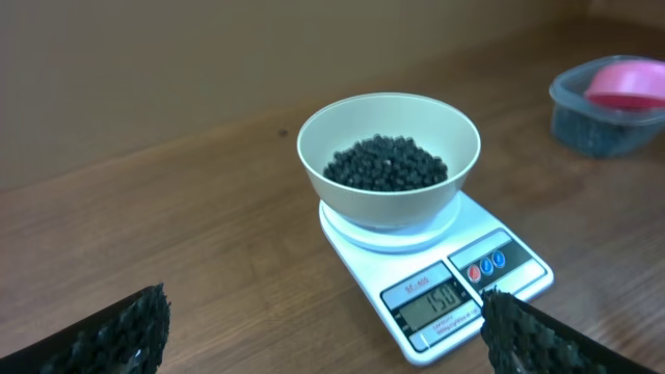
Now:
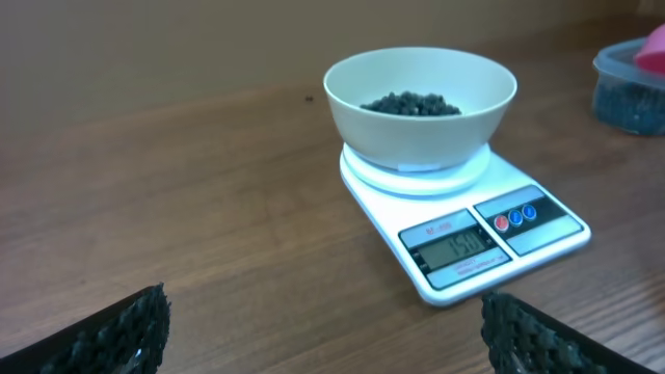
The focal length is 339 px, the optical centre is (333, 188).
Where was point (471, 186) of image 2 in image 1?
[444, 236]
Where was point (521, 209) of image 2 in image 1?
[491, 256]
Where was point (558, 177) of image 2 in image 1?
[523, 210]
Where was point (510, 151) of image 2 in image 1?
[479, 183]
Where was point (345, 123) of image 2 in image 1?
[322, 189]
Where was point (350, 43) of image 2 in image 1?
[319, 68]
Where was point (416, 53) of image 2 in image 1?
[384, 99]
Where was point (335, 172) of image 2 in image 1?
[315, 223]
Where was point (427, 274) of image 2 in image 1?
[409, 336]
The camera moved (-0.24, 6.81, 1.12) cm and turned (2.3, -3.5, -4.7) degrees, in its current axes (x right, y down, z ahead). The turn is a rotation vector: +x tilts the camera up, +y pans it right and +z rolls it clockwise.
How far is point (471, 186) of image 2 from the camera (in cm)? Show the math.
Same point in image 1: (444, 236)
Lens distortion: small
With the camera's turn undone = (444, 236) rotated by (-2.3, 3.5, 4.7) degrees = (463, 261)
Parallax in y = 261 - 186 = 75 px
Pixels from centre = 261 - 188 = 73 px
Depth = (focal length * move down - pixels from centre * move ahead) / parallax = (339 * 6.81 - 73 * 1.12) / 75 = (2308.59 - 81.76) / 75 = 2226.83 / 75 = 29.7 cm
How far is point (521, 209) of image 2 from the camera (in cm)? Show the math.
Same point in image 1: (491, 256)
Lens distortion: small
With the camera's turn undone = (491, 256) rotated by (-2.3, 3.5, 4.7) degrees = (512, 287)
Parallax in y = 287 - 209 = 78 px
Pixels from centre = 287 - 188 = 99 px
Depth = (focal length * move down - pixels from centre * move ahead) / parallax = (339 * 6.81 - 99 * 1.12) / 78 = (2308.59 - 110.88) / 78 = 2197.71 / 78 = 28.2 cm
